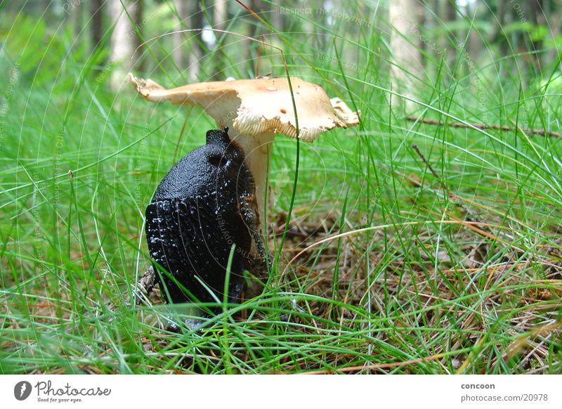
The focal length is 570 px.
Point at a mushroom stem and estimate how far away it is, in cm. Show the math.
Location: (257, 166)
Opposite edges: (253, 135), (264, 234)
Span in pixels = sqrt((264 - 253)^2 + (234 - 135)^2) = 100 px
True span: about 4.2 cm
Distance from the camera = focal length * true span / span in pixels = 570 * 4.2 / 100 = 23.9 cm
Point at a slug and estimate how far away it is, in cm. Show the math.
Location: (203, 223)
Opposite edges: (190, 301), (218, 130)
Span in pixels = sqrt((218 - 190)^2 + (301 - 130)^2) = 173 px
True span: about 6.8 cm
Distance from the camera = focal length * true span / span in pixels = 570 * 6.8 / 173 = 22.4 cm
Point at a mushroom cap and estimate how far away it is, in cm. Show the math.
Location: (258, 105)
Opposite edges: (127, 79), (357, 117)
Span in pixels = sqrt((357 - 127)^2 + (117 - 79)^2) = 233 px
True span: about 9.1 cm
Distance from the camera = focal length * true span / span in pixels = 570 * 9.1 / 233 = 22.3 cm
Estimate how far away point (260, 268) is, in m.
0.242
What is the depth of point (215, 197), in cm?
22.4
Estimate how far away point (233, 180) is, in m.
0.233
